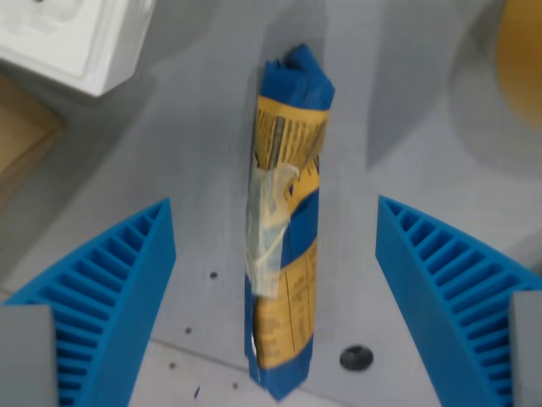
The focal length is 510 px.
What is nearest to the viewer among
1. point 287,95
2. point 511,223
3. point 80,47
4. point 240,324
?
point 80,47

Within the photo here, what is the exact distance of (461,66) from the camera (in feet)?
0.692

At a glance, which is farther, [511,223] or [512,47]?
[511,223]

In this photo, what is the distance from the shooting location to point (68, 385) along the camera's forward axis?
90 mm

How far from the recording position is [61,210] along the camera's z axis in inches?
9.26

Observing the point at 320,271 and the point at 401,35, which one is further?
the point at 320,271

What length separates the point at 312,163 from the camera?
0.716 ft

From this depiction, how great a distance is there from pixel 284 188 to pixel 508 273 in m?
0.109

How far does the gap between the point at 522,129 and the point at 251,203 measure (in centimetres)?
12.2

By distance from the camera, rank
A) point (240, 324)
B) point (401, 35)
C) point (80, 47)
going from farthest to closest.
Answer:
point (240, 324), point (401, 35), point (80, 47)

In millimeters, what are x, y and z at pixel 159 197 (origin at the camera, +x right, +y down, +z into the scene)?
(-52, -5, 233)

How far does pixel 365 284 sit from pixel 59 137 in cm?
15.6

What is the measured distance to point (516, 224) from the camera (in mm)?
241

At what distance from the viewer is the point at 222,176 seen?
0.229 metres

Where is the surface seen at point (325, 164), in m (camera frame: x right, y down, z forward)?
(0.023, -0.020, 0.227)

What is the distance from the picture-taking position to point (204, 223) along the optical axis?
0.782ft

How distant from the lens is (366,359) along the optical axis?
0.274m

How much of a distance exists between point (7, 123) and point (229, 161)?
0.087 meters

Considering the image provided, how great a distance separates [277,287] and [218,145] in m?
0.067

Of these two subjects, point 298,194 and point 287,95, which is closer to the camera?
point 287,95

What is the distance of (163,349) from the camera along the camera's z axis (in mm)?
269

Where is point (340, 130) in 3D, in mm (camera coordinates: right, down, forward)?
(29, -34, 221)
